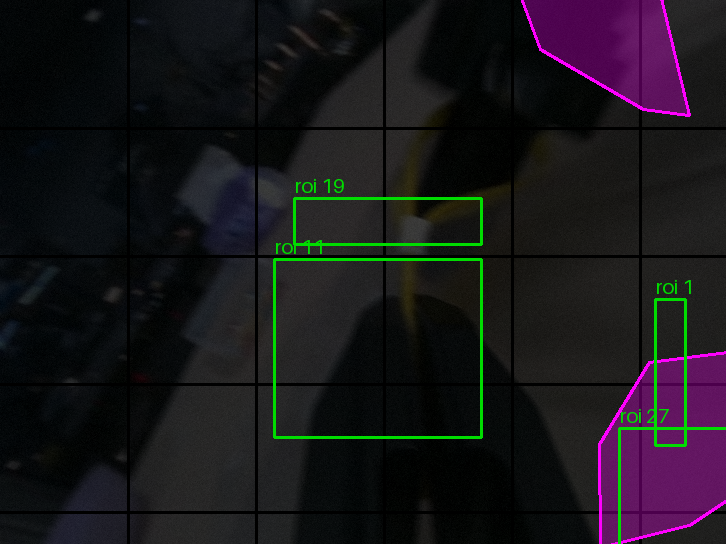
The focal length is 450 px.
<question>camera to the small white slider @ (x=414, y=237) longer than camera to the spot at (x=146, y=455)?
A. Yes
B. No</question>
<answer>B. No</answer>
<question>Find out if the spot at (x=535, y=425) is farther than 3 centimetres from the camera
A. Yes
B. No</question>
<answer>A. Yes</answer>
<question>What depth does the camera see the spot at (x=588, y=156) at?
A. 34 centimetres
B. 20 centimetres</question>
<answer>B. 20 centimetres</answer>
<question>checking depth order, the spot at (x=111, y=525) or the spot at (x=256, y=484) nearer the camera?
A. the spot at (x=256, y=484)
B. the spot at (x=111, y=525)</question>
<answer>A. the spot at (x=256, y=484)</answer>
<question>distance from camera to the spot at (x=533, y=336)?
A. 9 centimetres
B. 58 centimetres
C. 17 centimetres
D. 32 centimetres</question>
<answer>C. 17 centimetres</answer>
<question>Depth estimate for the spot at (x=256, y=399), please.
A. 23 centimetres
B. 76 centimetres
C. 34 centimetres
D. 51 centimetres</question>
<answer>C. 34 centimetres</answer>
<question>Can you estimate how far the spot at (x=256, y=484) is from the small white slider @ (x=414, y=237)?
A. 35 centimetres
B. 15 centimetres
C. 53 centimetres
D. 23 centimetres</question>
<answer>D. 23 centimetres</answer>
